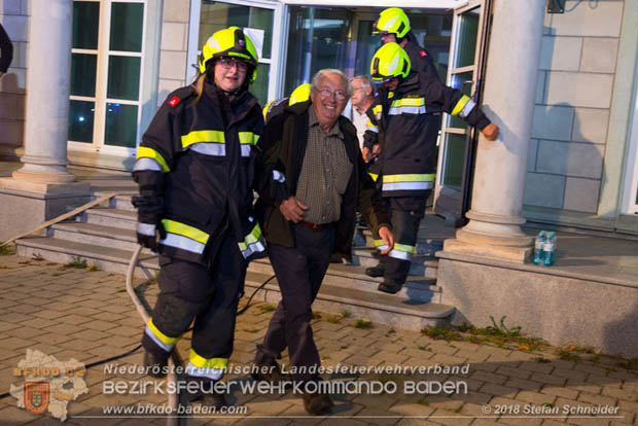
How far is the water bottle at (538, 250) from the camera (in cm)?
563.3
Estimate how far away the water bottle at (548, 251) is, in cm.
559.4
